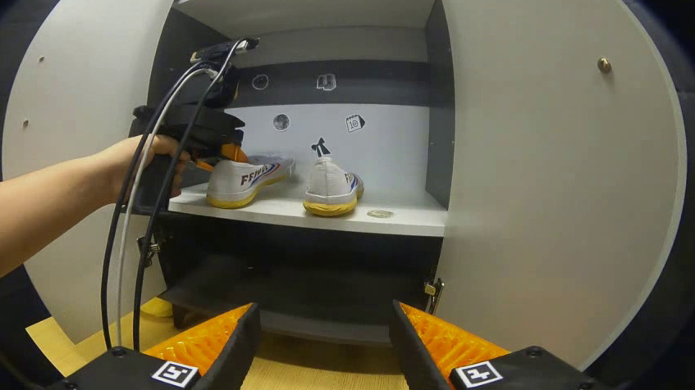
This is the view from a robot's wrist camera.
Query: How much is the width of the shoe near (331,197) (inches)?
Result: 2.8 inches
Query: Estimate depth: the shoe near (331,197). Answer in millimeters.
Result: 323 millimeters
